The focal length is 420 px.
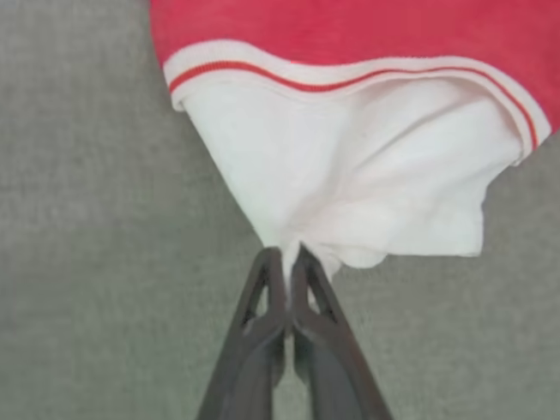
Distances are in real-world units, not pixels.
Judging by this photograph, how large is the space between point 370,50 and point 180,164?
0.328ft

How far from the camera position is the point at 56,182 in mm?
181

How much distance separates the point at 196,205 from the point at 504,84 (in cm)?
14.6

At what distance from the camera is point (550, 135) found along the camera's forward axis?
19.1 centimetres

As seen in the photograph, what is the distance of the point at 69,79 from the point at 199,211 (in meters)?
0.09

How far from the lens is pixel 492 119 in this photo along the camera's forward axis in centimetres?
17.7

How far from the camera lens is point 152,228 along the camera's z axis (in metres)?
0.18

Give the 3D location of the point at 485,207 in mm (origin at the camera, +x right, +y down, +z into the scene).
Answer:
(93, -1, 189)

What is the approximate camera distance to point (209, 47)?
17.9cm

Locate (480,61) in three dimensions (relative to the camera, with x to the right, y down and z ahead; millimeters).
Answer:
(91, -69, 188)

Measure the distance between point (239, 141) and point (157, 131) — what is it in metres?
0.04

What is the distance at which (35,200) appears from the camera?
7.07 inches

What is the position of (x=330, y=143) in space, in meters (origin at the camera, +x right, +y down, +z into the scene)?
(0.020, -0.027, 0.170)

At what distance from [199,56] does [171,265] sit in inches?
3.54

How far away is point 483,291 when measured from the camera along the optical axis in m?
0.18

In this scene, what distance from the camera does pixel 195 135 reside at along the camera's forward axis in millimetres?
189

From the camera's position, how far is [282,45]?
0.607ft

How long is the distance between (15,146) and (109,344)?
3.77 inches
